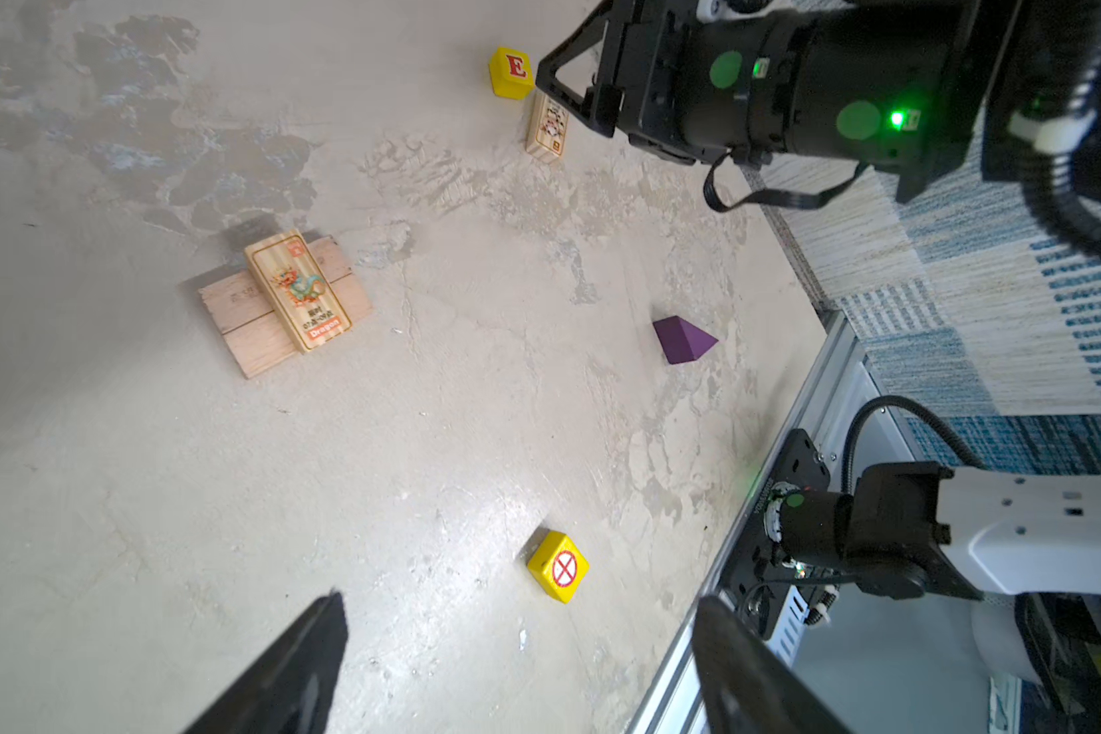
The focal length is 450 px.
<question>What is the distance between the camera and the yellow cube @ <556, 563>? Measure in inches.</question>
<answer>11.7in.</answer>
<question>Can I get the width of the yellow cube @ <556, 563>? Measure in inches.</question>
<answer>1.4in.</answer>
